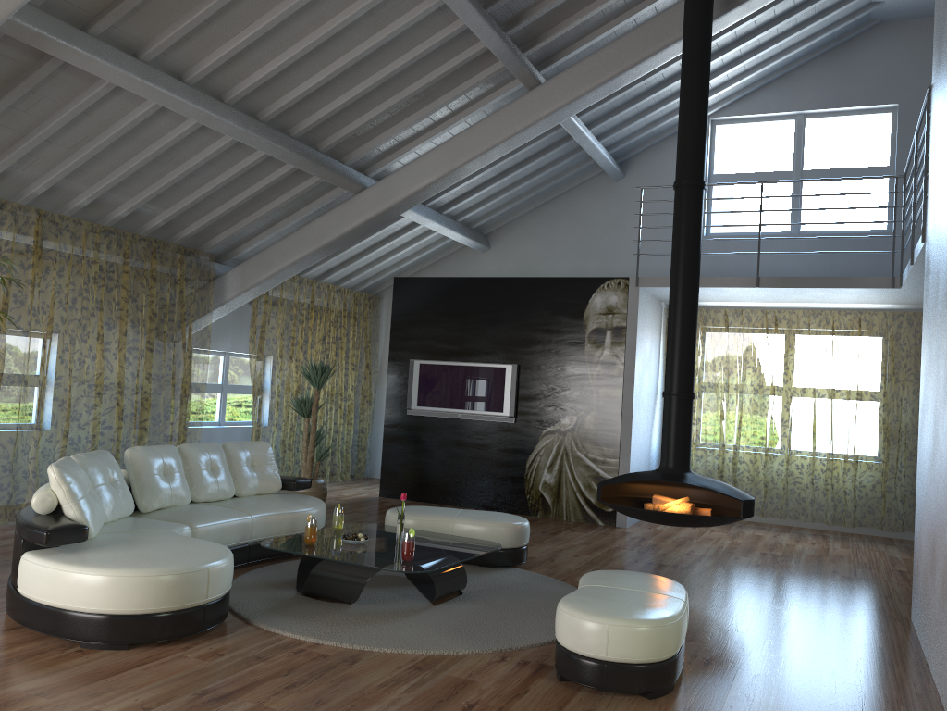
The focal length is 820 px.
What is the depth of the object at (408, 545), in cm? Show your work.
Edge pixels: (409, 528), (407, 562)
Physical size ≈ 19.2 cm
Size in the image = √((409 - 407)² + (562 - 528)²) = 34 px
Distance from the camera = focal length · physical size / size in the image = 820 · 19.2 / 34 = 463.1 cm
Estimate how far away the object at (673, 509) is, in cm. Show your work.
Edge pixels: (654, 506), (693, 508)
Physical size ≈ 29.8 cm
Size in the image = √((693 - 654)² + (508 - 506)²) = 39 px
Distance from the camera = focal length · physical size / size in the image = 820 · 29.8 / 39 = 626.6 cm
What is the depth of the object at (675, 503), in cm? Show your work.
Edge pixels: (652, 502), (694, 505)
Physical size ≈ 32.7 cm
Size in the image = √((694 - 652)² + (505 - 502)²) = 42 px
Distance from the camera = focal length · physical size / size in the image = 820 · 32.7 / 42 = 638.4 cm
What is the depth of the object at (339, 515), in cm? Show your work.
Edge pixels: (338, 503), (337, 531)
Physical size ≈ 19.0 cm
Size in the image = √((338 - 337)² + (531 - 503)²) = 28 px
Distance from the camera = focal length · physical size / size in the image = 820 · 19.0 / 28 = 556.4 cm
